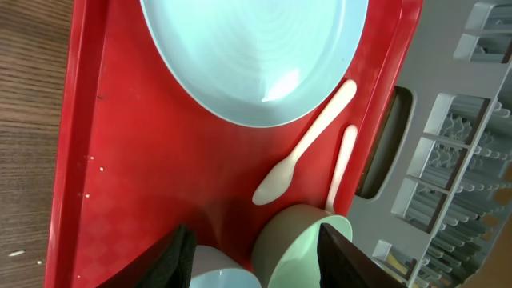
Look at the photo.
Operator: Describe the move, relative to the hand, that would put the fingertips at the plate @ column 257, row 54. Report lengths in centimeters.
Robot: The fingertips need to go 0cm right, 5cm up and 14cm forward.
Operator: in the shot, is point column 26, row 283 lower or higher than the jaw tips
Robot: Point column 26, row 283 is lower in the shot.
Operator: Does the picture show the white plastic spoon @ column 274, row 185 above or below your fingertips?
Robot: In the picture, the white plastic spoon @ column 274, row 185 is above the fingertips.
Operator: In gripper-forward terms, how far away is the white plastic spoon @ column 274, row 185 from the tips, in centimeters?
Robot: 13cm forward.
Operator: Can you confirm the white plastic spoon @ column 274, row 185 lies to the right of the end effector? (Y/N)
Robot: Y
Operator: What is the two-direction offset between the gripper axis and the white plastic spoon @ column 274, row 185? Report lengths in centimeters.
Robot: To line the gripper up with the white plastic spoon @ column 274, row 185 in its own frame, it should move 2cm right and 7cm down.
